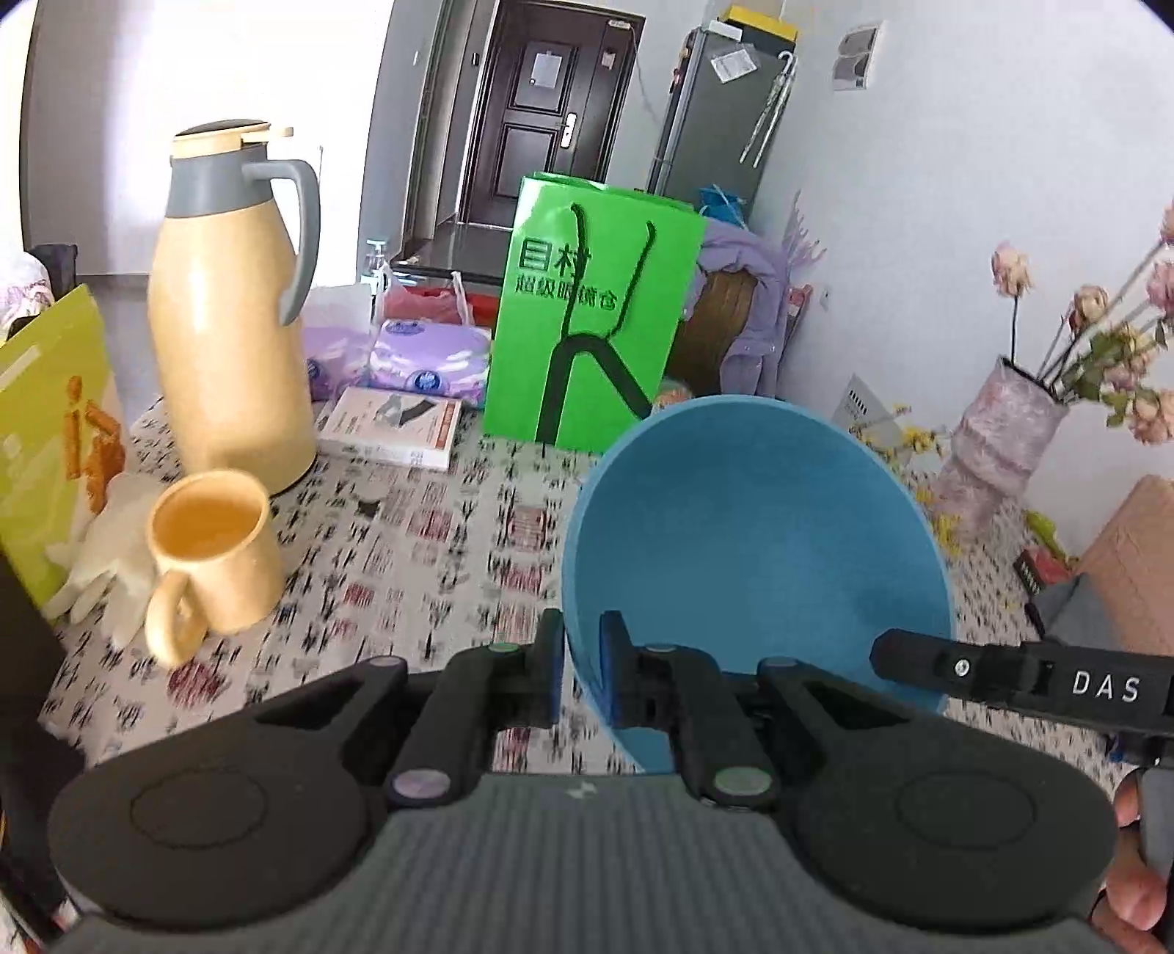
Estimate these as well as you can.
I need the width of the green paper bag at pixel (588, 316).
17.1 centimetres
From this vantage point, how far off is the white box at pixel (393, 426)?
51.6 centimetres
depth check: the bowl at pixel (756, 544) vs the green paper bag at pixel (588, 316), which is farther
the green paper bag
farther from camera: the yellow thermos jug at pixel (228, 309) or the pink vase at pixel (1005, 434)?
the pink vase
